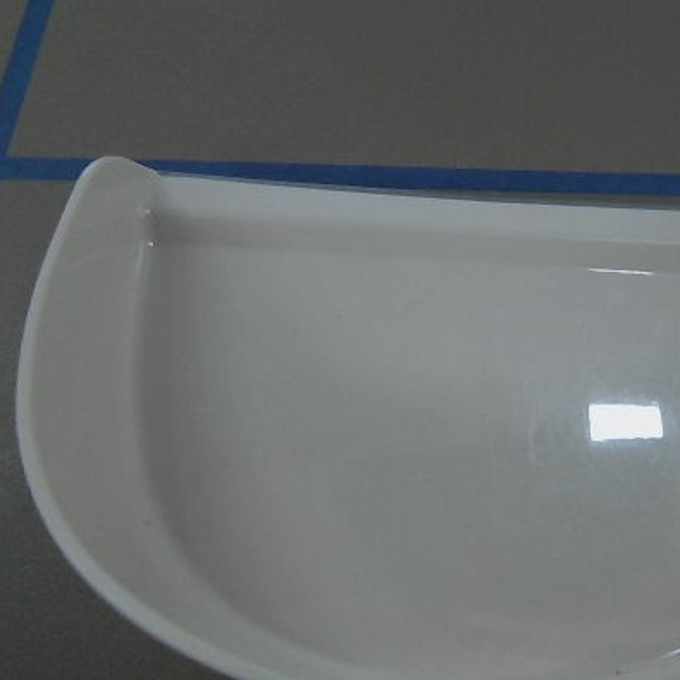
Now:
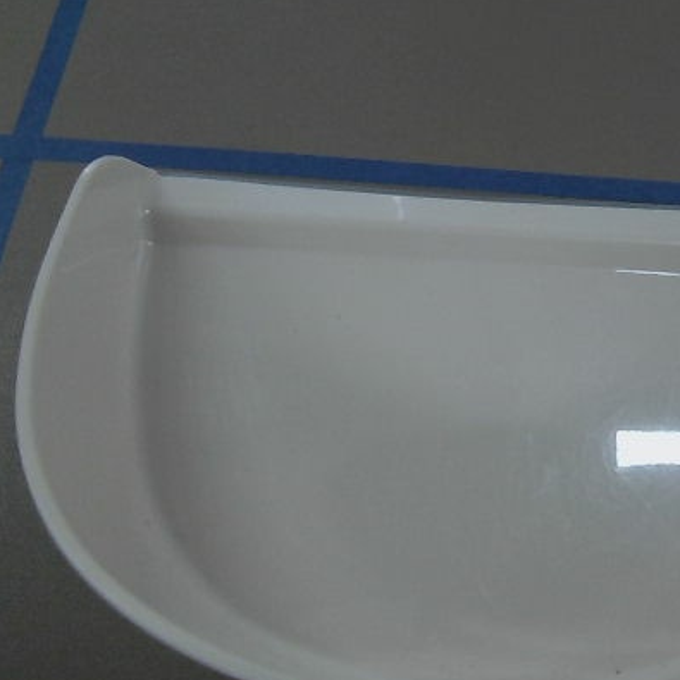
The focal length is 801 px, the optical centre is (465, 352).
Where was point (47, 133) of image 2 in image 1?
[11, 153]
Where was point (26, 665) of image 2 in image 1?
[6, 659]
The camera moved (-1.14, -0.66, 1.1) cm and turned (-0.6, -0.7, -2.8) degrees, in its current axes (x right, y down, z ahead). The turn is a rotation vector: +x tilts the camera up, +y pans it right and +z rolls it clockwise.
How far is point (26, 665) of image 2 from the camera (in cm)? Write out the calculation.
In image 1: (6, 659)
Lens distortion: small
With the camera's turn undone = (6, 659) rotated by (0.6, 0.7, 2.8) degrees = (7, 625)
Parallax in y = 625 − 665 = -40 px
Pixels from centre = 625 − 352 = 273 px
Depth = (focal length × move down − pixels from centre × move ahead) / parallax = (801 × (-0.66) − 273 × 1.1) / (-40) = (-528.66 − 300.3) / (-40) = -828.96 / (-40) = 20.7 cm
